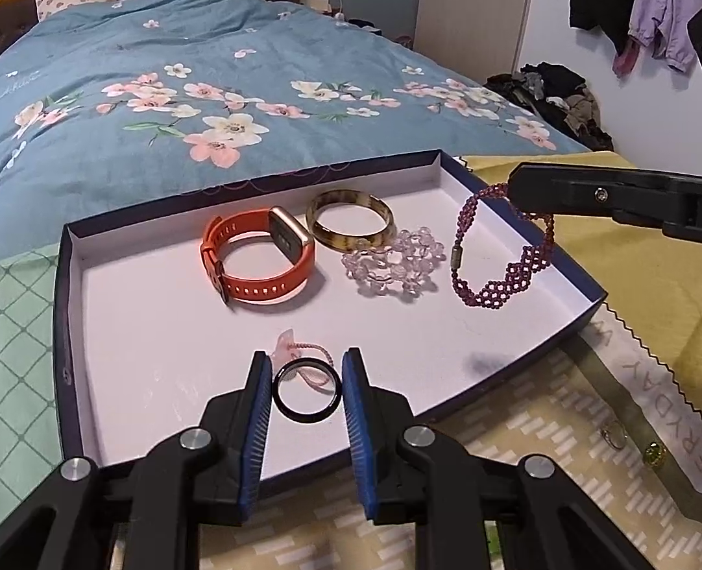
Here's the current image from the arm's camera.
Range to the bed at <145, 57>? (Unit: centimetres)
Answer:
Looks like 72.0 centimetres.
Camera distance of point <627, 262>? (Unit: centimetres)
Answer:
It's 30.1 centimetres away.
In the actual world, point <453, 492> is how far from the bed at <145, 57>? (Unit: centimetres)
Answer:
Roughly 98.7 centimetres.
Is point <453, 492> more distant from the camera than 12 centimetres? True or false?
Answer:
False.
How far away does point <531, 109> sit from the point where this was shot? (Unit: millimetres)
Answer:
Maybe 1426 millimetres.
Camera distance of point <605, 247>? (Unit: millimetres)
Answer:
Around 310 millimetres.
